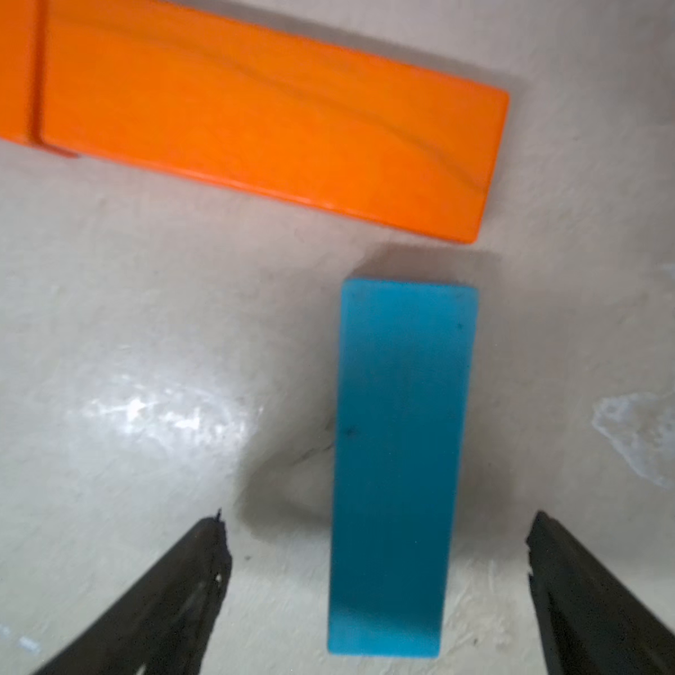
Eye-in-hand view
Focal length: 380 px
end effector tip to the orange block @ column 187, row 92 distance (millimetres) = 105
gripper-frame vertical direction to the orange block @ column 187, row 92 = up
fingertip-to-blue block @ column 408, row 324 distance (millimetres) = 55
